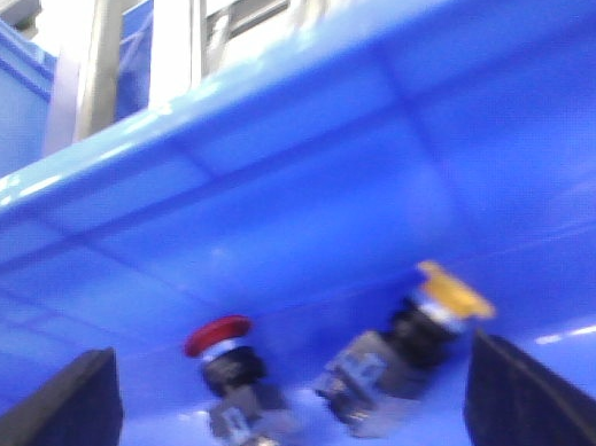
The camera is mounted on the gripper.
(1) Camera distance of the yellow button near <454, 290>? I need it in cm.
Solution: 24.6
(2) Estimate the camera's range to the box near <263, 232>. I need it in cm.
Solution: 24.1
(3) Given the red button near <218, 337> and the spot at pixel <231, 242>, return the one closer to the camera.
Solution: spot at pixel <231, 242>
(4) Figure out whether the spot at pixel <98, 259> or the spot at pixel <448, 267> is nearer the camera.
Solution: spot at pixel <98, 259>
